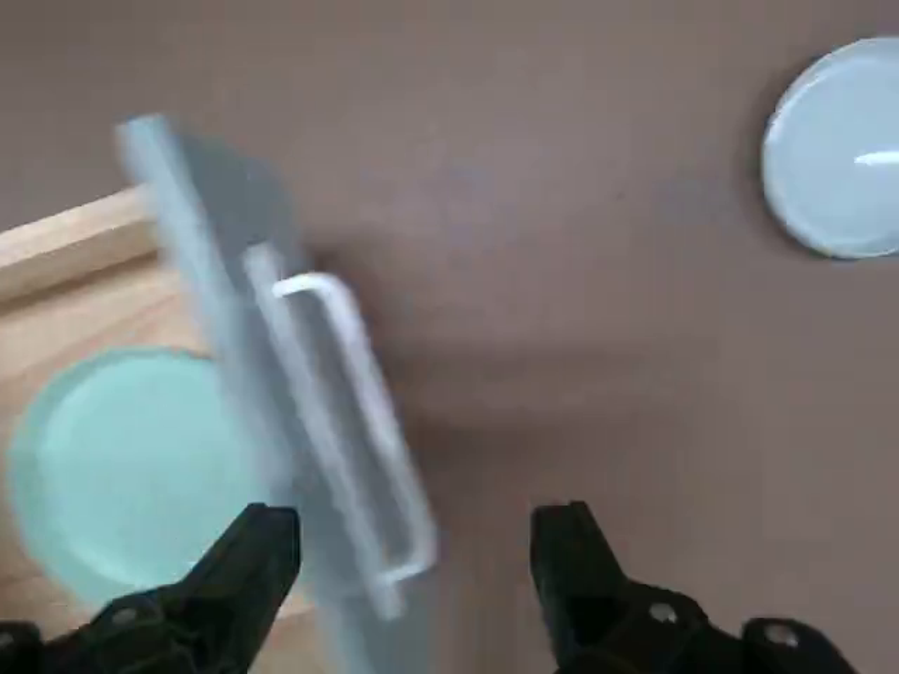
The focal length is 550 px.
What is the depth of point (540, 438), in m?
0.534
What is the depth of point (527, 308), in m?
0.514
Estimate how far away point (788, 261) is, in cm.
50.4
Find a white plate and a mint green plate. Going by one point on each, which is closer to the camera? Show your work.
White plate: at (832, 139), depth: about 48.6 cm
Mint green plate: at (117, 428), depth: about 32.2 cm
Compare the depths: 32.2 < 48.6
Answer: mint green plate
